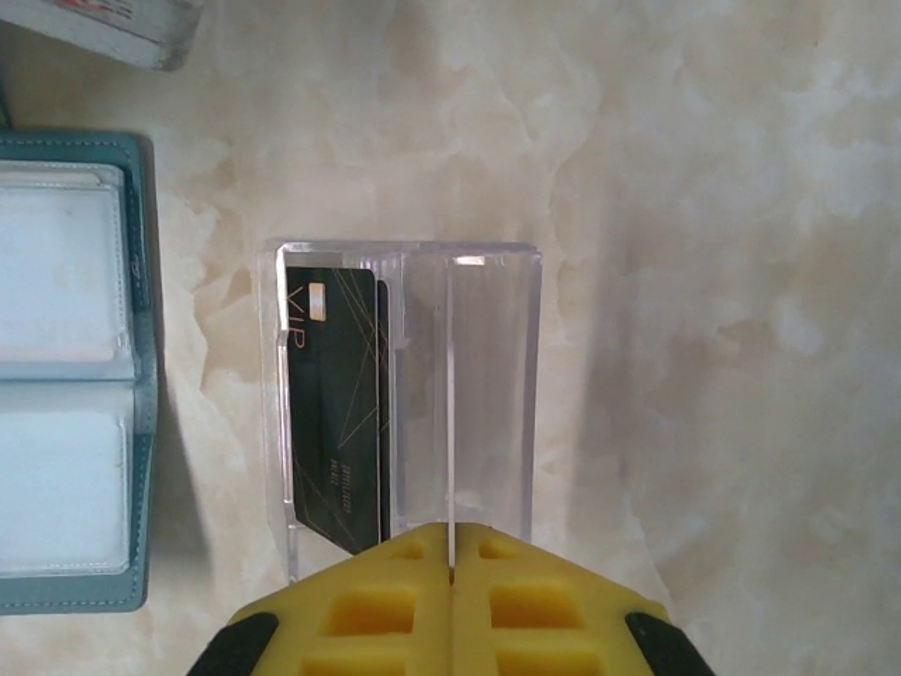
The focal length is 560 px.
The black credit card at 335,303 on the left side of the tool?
Yes

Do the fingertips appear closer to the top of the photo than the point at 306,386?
No

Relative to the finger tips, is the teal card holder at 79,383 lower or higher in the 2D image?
Higher

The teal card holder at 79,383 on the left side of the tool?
Yes

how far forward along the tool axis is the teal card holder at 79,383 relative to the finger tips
~8.9 centimetres

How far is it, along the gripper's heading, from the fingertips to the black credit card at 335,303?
~7.7 centimetres

